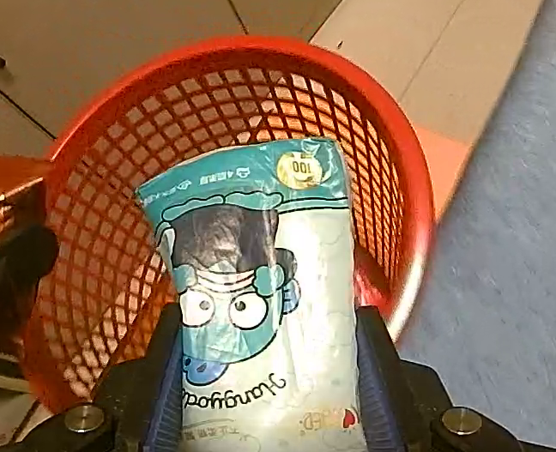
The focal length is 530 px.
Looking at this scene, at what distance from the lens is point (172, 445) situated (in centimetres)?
8.9

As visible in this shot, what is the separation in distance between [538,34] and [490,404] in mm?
168

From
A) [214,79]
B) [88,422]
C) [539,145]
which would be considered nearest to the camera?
[88,422]

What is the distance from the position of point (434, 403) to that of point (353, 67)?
0.177 m

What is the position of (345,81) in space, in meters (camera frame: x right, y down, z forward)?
(0.030, -0.065, 0.228)

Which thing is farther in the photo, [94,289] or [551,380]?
[94,289]

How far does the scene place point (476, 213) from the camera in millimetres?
194

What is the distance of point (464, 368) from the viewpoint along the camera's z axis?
6.87 inches

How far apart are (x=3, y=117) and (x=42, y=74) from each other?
0.270 feet

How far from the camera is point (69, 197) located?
278 millimetres

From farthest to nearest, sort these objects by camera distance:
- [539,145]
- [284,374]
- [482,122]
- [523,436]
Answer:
[482,122]
[539,145]
[523,436]
[284,374]

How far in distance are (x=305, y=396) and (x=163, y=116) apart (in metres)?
0.228

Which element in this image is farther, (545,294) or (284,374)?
(545,294)

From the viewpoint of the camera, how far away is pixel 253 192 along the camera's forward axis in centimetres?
11.7

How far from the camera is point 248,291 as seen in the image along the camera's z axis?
10.9cm

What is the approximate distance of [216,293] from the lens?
0.109 m

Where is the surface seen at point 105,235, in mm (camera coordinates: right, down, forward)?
(-103, 7, 302)

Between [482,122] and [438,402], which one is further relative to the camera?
[482,122]

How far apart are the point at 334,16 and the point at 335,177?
1196 millimetres

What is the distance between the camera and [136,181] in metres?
0.311

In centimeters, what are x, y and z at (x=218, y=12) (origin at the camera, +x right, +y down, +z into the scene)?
(-10.8, -38.5, 89.2)

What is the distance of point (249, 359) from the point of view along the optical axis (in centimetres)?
10.4

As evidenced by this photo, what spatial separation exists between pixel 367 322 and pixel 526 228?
0.359 feet
